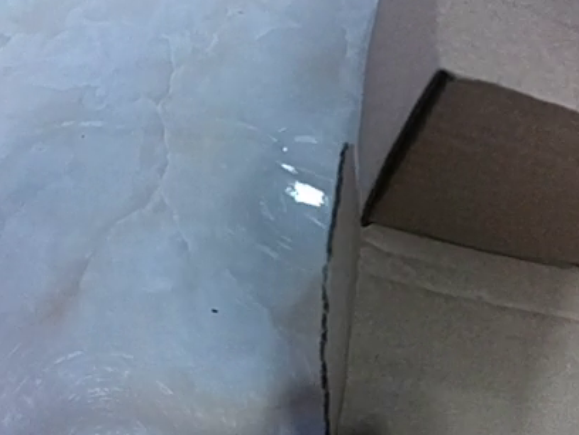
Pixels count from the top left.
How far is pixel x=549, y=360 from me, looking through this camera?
~11.6 centimeters
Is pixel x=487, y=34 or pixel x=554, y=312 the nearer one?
Pixel x=487, y=34
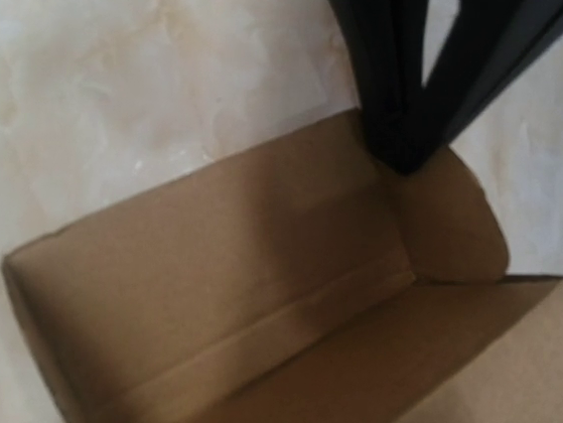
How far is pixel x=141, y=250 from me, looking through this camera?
~12.9 centimeters
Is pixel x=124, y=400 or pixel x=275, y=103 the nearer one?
Pixel x=124, y=400
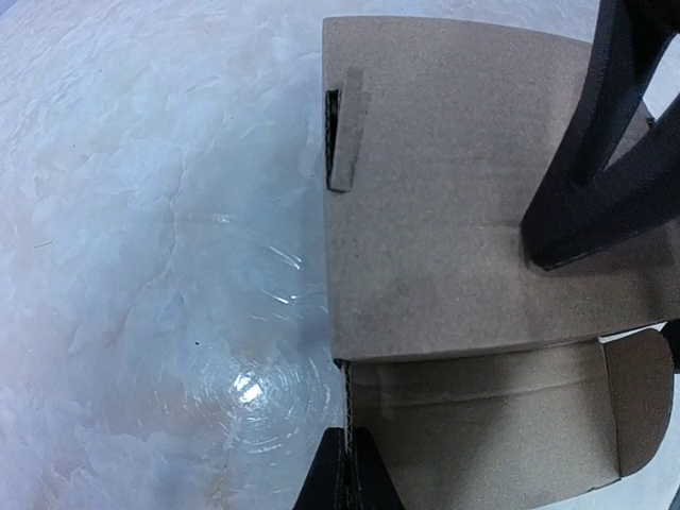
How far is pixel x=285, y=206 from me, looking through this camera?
~14.9 centimeters
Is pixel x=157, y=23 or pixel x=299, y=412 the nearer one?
Pixel x=299, y=412
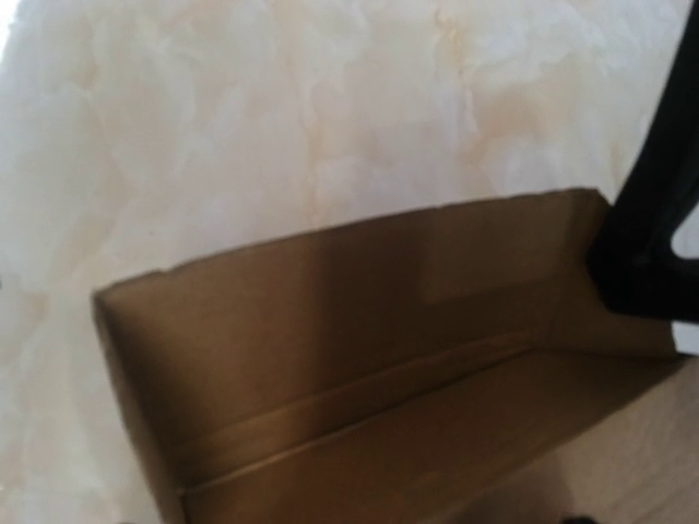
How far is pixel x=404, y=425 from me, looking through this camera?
~12.3 centimeters
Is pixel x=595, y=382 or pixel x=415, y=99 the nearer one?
Pixel x=595, y=382
